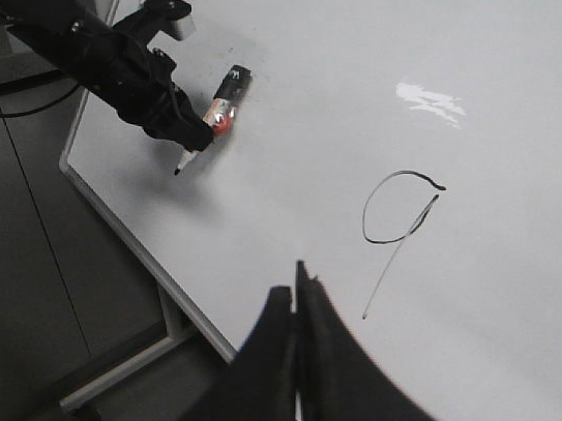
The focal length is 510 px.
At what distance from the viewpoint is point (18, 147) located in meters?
0.887

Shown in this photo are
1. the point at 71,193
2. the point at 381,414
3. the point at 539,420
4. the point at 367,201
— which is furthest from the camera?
the point at 71,193

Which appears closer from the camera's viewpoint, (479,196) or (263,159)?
(479,196)

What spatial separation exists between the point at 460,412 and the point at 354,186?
200 millimetres

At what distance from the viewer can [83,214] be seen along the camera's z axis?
103.4 centimetres

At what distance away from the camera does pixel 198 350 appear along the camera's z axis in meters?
1.451

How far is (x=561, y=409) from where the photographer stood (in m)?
0.341

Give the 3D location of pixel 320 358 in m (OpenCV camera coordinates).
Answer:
(0.006, 0.023, 0.082)

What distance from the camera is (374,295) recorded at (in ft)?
1.476

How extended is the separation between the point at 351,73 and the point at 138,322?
100.4 centimetres

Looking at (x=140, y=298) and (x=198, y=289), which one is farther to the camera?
(x=140, y=298)

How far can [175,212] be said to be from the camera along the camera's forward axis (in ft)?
2.135

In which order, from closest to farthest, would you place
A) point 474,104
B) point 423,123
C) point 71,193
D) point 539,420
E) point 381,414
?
point 381,414 < point 539,420 < point 474,104 < point 423,123 < point 71,193

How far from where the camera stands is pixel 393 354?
1.426ft

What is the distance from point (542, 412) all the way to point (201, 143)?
0.381m

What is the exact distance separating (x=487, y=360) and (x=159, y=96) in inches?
13.84

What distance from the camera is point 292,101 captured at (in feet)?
1.712

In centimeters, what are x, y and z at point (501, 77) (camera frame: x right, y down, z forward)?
(16.5, -10.0, 37.8)

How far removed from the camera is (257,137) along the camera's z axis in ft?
1.823

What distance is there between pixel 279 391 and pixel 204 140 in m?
0.480

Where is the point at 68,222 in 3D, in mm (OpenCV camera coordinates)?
(-419, 24, 1024)

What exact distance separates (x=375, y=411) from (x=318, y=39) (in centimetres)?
47.5

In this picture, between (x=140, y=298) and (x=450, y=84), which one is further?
(x=140, y=298)
